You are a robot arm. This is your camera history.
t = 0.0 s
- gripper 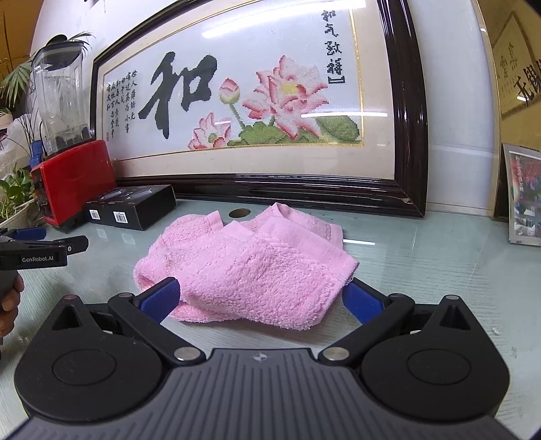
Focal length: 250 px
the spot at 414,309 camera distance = 7.8 cm.
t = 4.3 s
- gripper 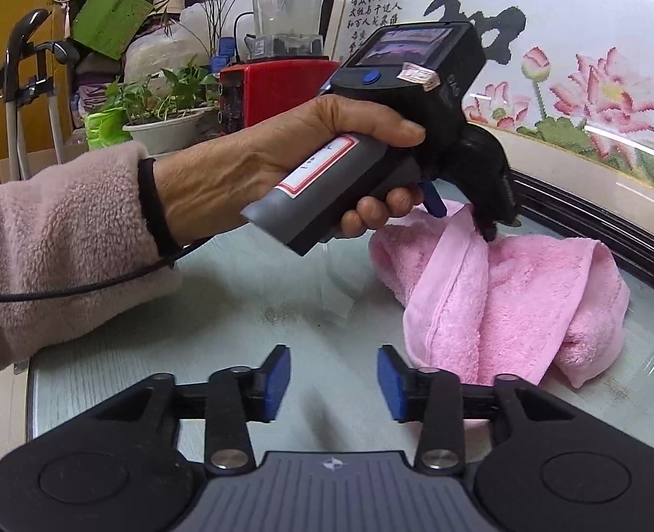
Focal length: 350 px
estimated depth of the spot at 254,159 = 19.4 cm.
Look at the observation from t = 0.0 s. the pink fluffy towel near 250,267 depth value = 15.6 cm.
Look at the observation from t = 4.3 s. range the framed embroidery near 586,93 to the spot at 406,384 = 42.3 cm.
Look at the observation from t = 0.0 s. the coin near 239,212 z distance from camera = 40.8 cm.
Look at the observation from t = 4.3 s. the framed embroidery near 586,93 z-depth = 29.9 cm.
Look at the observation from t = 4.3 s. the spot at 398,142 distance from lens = 19.2 cm.
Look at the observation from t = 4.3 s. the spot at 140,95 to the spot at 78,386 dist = 65.1 cm.
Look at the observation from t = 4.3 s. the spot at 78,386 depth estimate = 17.9 cm.
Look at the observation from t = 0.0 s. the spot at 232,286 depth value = 15.3 cm.
